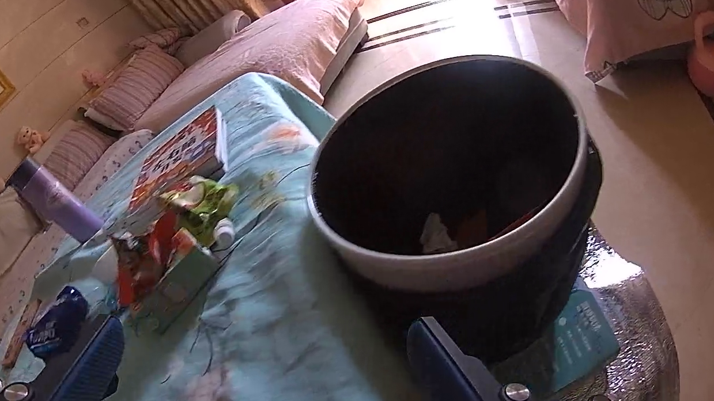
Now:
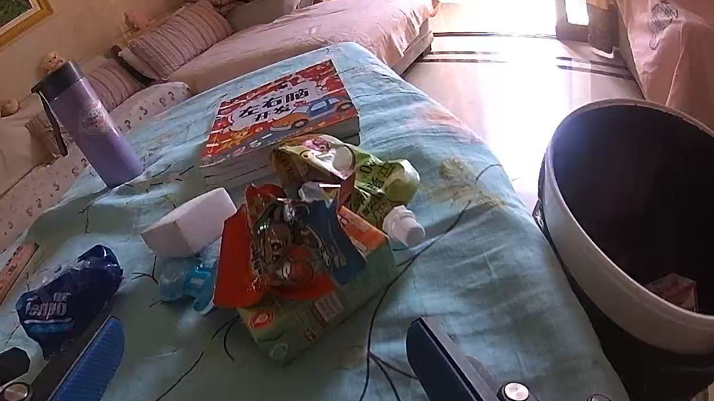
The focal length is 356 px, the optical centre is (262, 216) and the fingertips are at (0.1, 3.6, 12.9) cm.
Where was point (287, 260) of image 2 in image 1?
[139, 269]
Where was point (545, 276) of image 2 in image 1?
[294, 248]
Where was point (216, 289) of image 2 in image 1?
[119, 296]
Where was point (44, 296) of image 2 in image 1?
[40, 327]
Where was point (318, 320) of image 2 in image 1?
[172, 302]
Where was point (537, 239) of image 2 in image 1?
[300, 221]
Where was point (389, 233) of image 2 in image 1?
[213, 239]
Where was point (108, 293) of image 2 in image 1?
[81, 316]
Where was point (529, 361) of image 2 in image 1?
[275, 308]
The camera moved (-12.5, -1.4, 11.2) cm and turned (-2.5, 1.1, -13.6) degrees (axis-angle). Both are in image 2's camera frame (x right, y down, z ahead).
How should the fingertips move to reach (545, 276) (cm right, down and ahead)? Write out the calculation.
Same point in image 1: (294, 248)
Lens distortion: too large to triangulate
Depth by eye ≈ 13.1 cm
Right of the camera ≈ 13.8 cm
Down from the camera ≈ 2.9 cm
Offset = (right, down, depth) − fingertips = (13.8, 2.9, 13.1) − (0.1, 3.6, 12.9) = (13.7, -0.7, 0.2) cm
Between the fingers? no
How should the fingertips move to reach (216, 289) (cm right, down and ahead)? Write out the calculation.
Same point in image 1: (119, 296)
Lens distortion: too large to triangulate
Depth by eye ≈ 19.3 cm
Right of the camera = (x − centre x) × depth ÷ focal length = (216 − 262) × 19.3 ÷ 356 = -2.5 cm
Down from the camera = (y − centre y) × depth ÷ focal length = (289 − 216) × 19.3 ÷ 356 = 4.0 cm
Offset = (right, down, depth) − fingertips = (-2.5, 4.0, 19.3) − (0.1, 3.6, 12.9) = (-2.6, 0.4, 6.4) cm
Between the fingers? no
